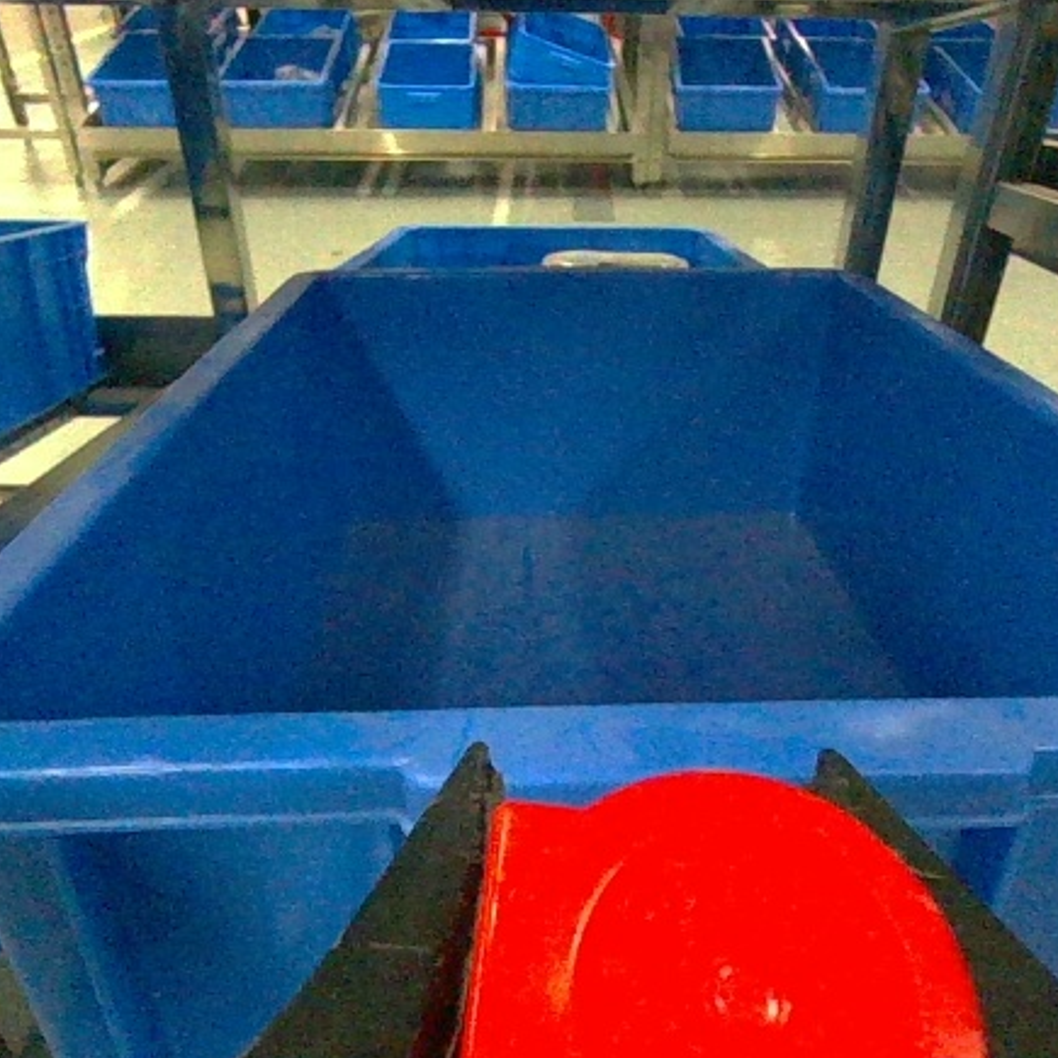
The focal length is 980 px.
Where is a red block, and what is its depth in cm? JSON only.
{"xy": [718, 949], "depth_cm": 6.1}
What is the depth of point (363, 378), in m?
0.618
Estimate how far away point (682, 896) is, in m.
0.064
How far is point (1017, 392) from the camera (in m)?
0.382
